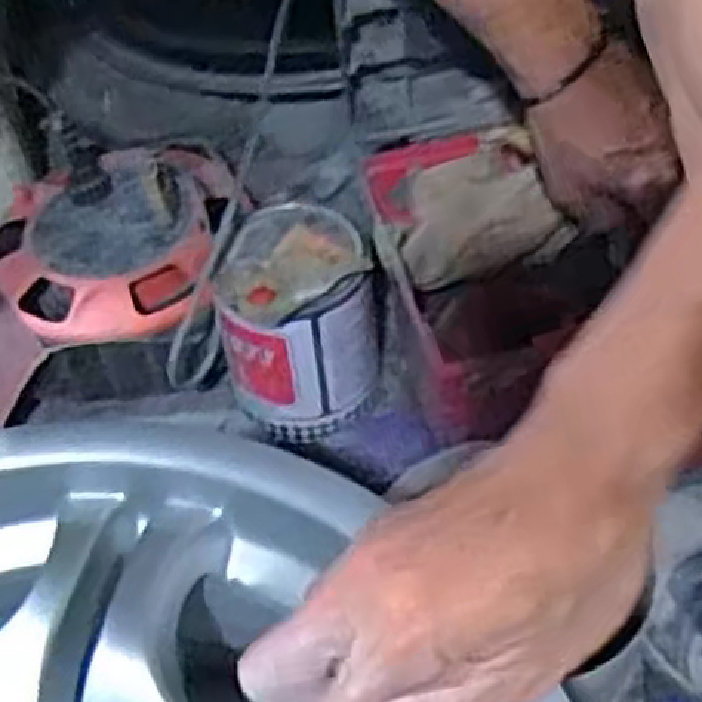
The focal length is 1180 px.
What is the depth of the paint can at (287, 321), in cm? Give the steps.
Edges: (299, 202), (299, 441)
Real span ≈ 15.9 cm
Span in the image = 441 − 202 = 239 px
Depth = focal length × real span ÷ span in the image = 1180 × 15.9 ÷ 239 = 78.5 cm
